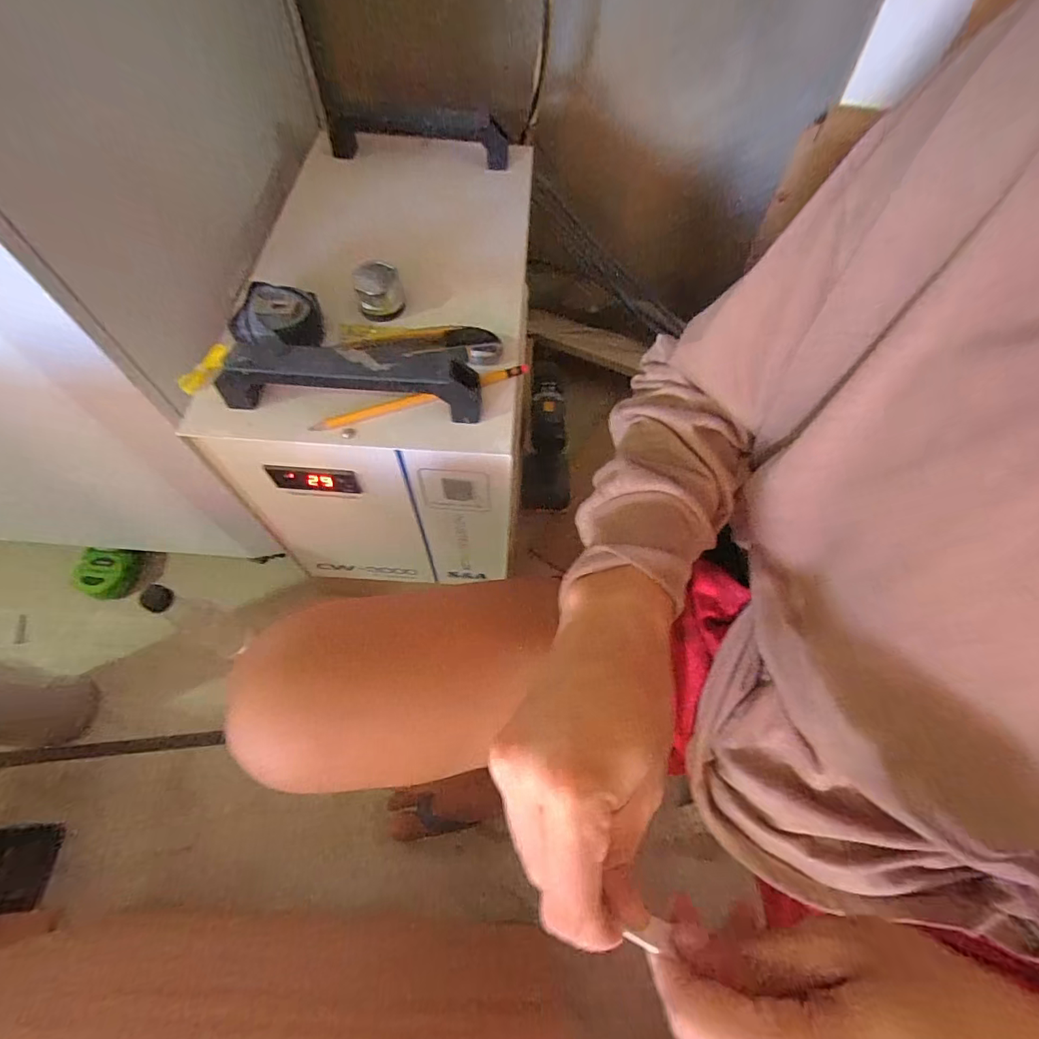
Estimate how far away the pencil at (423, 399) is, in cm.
40.0
